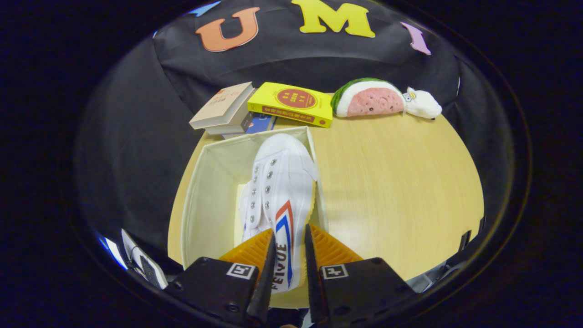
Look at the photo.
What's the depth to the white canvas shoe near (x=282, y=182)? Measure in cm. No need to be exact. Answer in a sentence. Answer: From the lens, the white canvas shoe near (x=282, y=182) is about 15 cm away.
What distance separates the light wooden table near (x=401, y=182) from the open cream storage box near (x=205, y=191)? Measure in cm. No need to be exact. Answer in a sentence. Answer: The light wooden table near (x=401, y=182) and the open cream storage box near (x=205, y=191) are 43 cm apart.
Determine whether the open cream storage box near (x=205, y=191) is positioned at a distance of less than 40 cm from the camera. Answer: Yes.
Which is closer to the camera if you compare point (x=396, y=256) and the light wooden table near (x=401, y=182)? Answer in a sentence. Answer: Of the two, point (x=396, y=256) and the light wooden table near (x=401, y=182), the one nearest the camera is point (x=396, y=256).
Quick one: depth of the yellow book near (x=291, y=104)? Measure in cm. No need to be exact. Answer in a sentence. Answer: The distance between the lens and the yellow book near (x=291, y=104) is 41 cm.
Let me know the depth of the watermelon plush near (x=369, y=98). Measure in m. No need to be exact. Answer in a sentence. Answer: Looking through the camera, the watermelon plush near (x=369, y=98) is about 0.38 m away.
